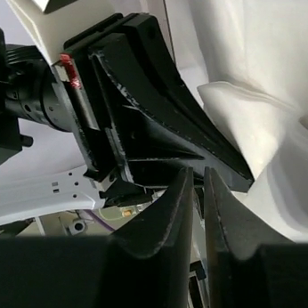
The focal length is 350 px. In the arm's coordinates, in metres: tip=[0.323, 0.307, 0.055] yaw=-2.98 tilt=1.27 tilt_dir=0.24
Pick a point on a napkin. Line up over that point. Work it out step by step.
Napkin: pixel (272, 51)
Where the gripper would land: (288, 151)
Offset right in the image ~ -0.034 m
Offset up in the image ~ 0.030 m
Image right, in the arm's axes = (cos(yaw), sin(yaw)) = (cos(-2.98), sin(-2.98)) = (-0.987, -0.161)
Image up, in the arm's axes = (-sin(yaw), cos(yaw)) = (0.161, -0.987)
Move = offset right * image right + offset up * image up = -0.034 * (-0.987, -0.161) + 0.030 * (0.161, -0.987) = (0.038, -0.024) m
Target = tip + move = (0.323, 0.307) + (0.038, -0.024) = (0.361, 0.283) m
Distance to move = sqrt(0.038**2 + (-0.024)**2) = 0.045 m
Lined up before moving (within 0.02 m)? 0.045 >= 0.02, so no
